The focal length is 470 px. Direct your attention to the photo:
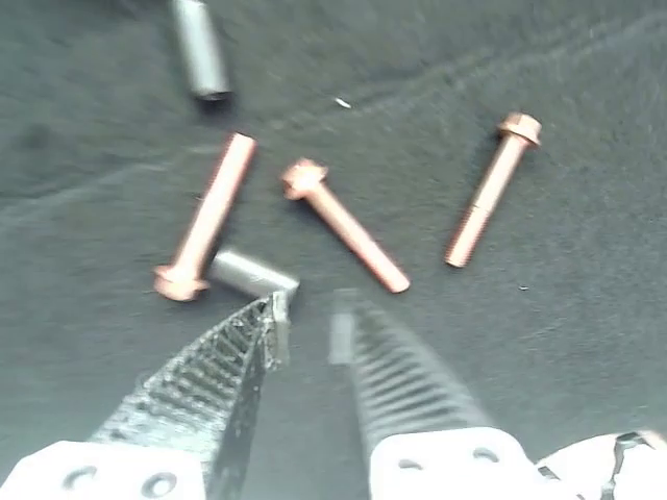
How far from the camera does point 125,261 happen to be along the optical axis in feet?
0.643

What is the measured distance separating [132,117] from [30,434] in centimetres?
13.9

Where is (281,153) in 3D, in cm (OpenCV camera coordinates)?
(-1.9, -4.0, 20.6)

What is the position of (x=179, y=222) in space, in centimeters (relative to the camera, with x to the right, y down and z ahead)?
(-6.1, -0.9, 19.8)

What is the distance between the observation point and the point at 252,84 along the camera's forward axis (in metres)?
0.202

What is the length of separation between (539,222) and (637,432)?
4.88 inches

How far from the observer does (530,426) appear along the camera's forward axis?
235mm

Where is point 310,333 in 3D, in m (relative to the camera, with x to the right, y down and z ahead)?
(-0.007, 0.041, 0.215)

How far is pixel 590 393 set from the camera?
0.238 metres

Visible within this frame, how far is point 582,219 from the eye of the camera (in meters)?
0.231

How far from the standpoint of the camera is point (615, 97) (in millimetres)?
229

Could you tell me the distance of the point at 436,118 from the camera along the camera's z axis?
0.217 meters

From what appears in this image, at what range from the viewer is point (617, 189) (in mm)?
232

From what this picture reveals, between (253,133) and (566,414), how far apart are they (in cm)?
20.3

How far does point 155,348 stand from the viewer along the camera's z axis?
201 millimetres

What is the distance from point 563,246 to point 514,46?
9.7 centimetres

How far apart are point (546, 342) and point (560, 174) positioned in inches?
3.22

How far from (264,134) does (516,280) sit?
13.7cm
